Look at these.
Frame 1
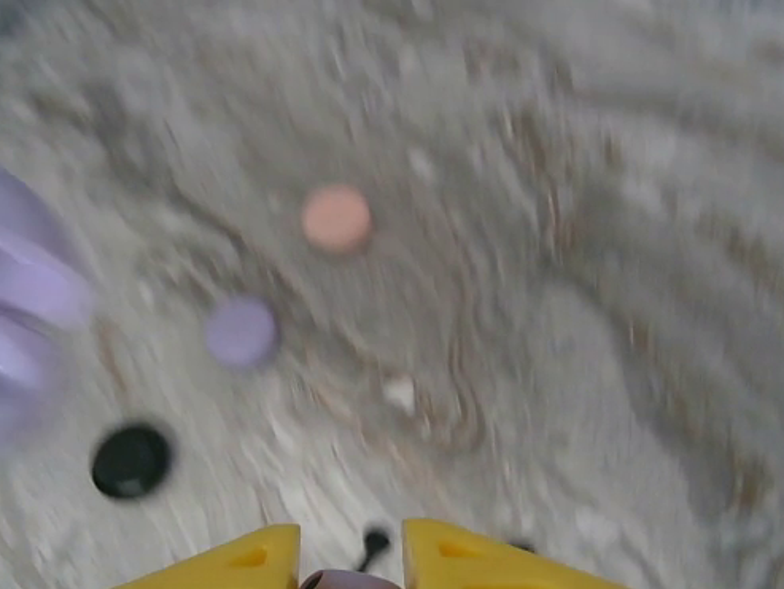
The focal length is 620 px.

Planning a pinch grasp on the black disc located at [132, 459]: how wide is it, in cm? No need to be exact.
5 centimeters

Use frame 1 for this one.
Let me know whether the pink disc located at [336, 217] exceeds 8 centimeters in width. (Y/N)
N

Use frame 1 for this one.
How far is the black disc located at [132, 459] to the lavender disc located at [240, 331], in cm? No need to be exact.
10 centimeters

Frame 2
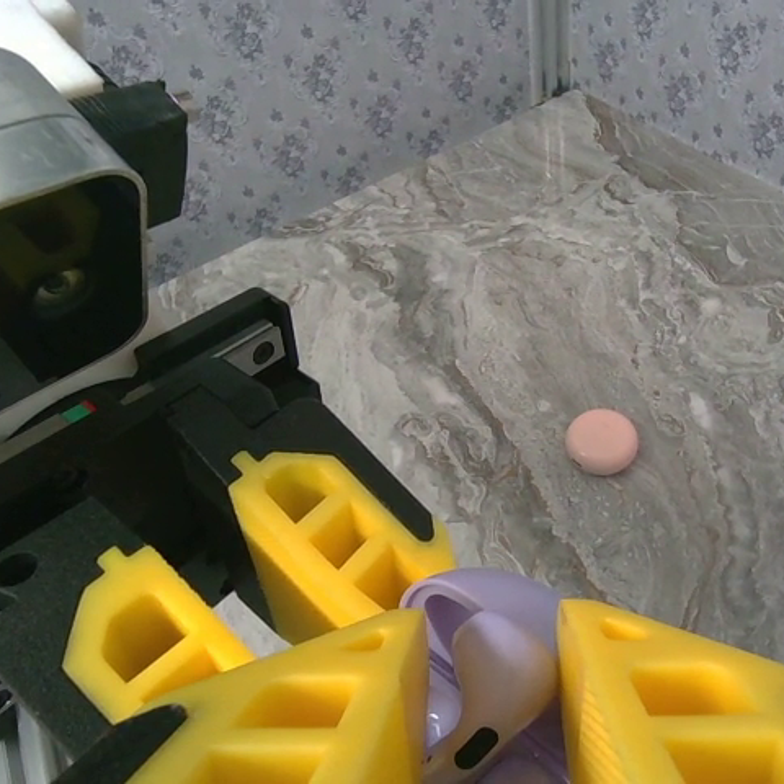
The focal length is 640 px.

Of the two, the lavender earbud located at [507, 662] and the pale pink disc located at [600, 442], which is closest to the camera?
the lavender earbud

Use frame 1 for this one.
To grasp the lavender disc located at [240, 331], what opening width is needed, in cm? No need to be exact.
5 centimeters

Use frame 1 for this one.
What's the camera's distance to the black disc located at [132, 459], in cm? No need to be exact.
38 centimeters

